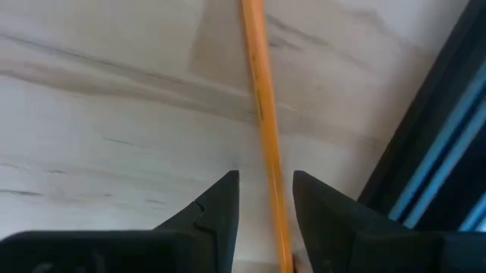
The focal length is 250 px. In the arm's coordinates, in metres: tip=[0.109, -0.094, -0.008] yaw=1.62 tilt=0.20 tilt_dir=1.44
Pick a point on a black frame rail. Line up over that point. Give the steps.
Black frame rail: at (440, 152)
Spot straight below the gripper: (259, 165)
Offset right in the image ~ 0.098 m
Offset up in the image ~ 0.001 m
Image right, in the arm's axes = (cos(yaw), sin(yaw)) = (cos(1.62), sin(1.62)) = (-0.049, 0.999)
Image up, in the arm's axes = (-sin(yaw), cos(yaw)) = (-0.999, -0.049)
Move = offset right * image right + offset up * image up = 0.098 * (-0.049, 0.999) + 0.001 * (-0.999, -0.049) = (-0.006, 0.098) m
Goal = tip + move = (0.109, -0.094) + (-0.006, 0.098) = (0.103, 0.004) m
Length of the move = sqrt((-0.006)**2 + 0.098**2) = 0.098 m
Lined up before the move (within 0.02 m)? 0.098 >= 0.02, so no
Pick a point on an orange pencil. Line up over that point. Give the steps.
Orange pencil: at (262, 114)
Spot straight below the gripper: (259, 165)
Offset right in the image ~ 0.001 m
Offset up in the image ~ 0.026 m
Image right, in the arm's axes = (cos(yaw), sin(yaw)) = (cos(1.62), sin(1.62)) = (-0.049, 0.999)
Image up, in the arm's axes = (-sin(yaw), cos(yaw)) = (-0.999, -0.049)
Move = offset right * image right + offset up * image up = 0.001 * (-0.049, 0.999) + 0.026 * (-0.999, -0.049) = (-0.026, 0.000) m
Goal = tip + move = (0.109, -0.094) + (-0.026, 0.000) = (0.083, -0.094) m
Length of the move = sqrt((-0.026)**2 + 0.000**2) = 0.026 m
Lined up before the move (within 0.02 m)? 0.026 >= 0.02, so no
